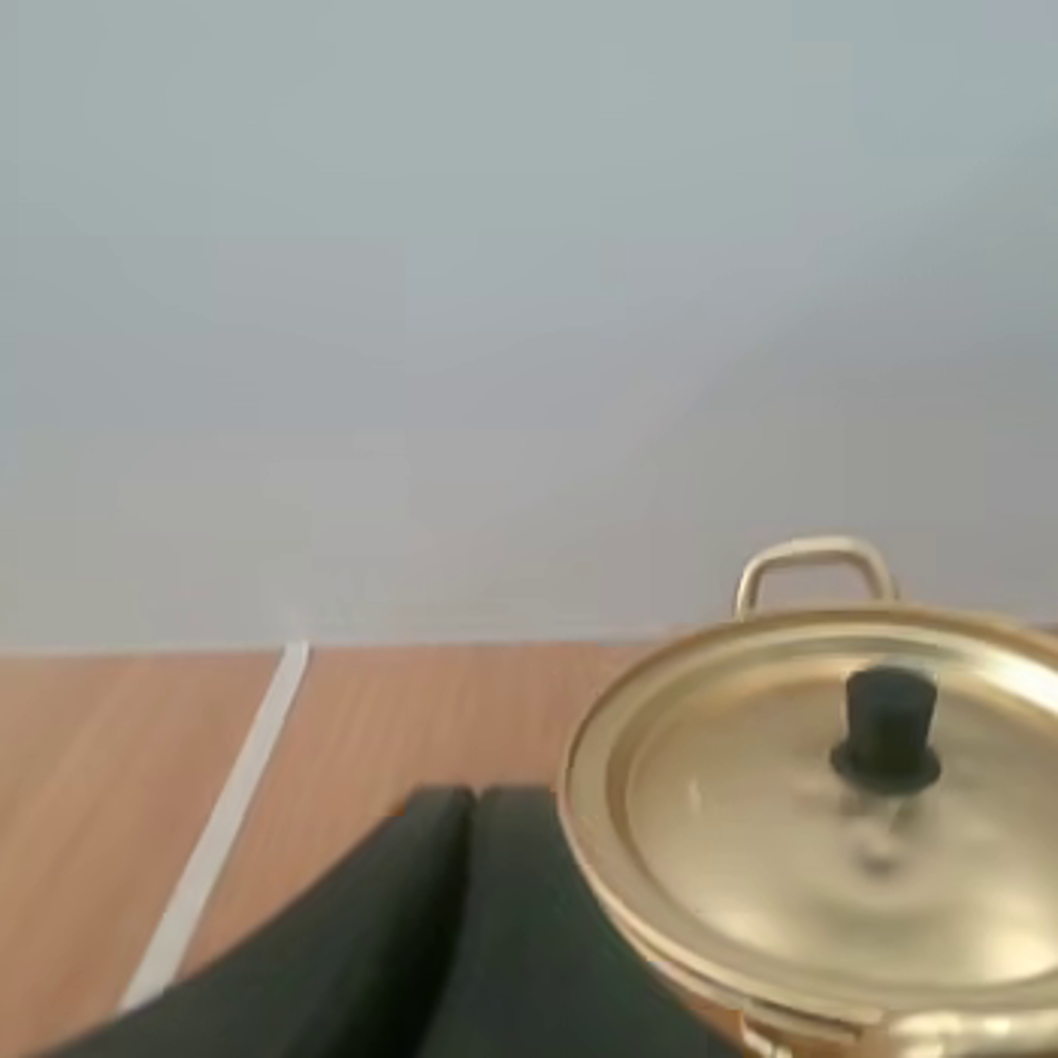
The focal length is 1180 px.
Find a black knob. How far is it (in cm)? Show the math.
Pixel: (884, 754)
Edge pixels: (885, 666), (885, 793)
Size in the image = 793 - 666 = 127 px
Real size ≈ 3.2 cm
Distance from the camera = focal length * real size / size in the image = 1180 * 3.2 / 127 = 29.7 cm
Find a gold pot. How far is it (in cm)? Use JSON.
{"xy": [917, 844], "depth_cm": 28.1}
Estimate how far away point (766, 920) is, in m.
0.27
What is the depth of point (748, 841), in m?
0.29
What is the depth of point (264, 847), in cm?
40.2
